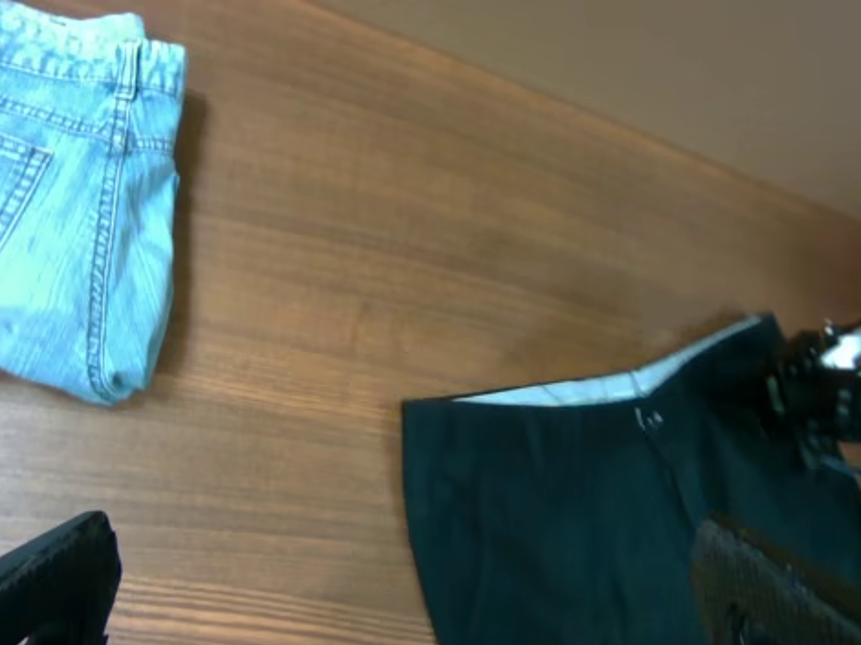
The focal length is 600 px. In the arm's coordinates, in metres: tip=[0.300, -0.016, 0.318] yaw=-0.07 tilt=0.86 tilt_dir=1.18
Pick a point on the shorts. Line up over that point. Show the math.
Shorts: pixel (568, 475)
Going straight down, the gripper lands at: (235, 541)
Offset right in the image: about 0.261 m
Offset up in the image: about 0.053 m
Image right, in the arm's axes = (cos(yaw), sin(yaw)) = (cos(-0.07), sin(-0.07)) = (0.998, -0.070)
Image up, in the arm's axes = (-sin(yaw), cos(yaw)) = (0.070, 0.998)
Move = offset right * image right + offset up * image up = 0.261 * (0.998, -0.070) + 0.053 * (0.070, 0.998) = (0.264, 0.035) m
Goal = tip + move = (0.300, -0.016) + (0.264, 0.035) = (0.564, 0.019) m
Distance to move = sqrt(0.264^2 + 0.035^2) = 0.266 m
Already lined up (within 0.02 m)? 0.266 >= 0.02, so no
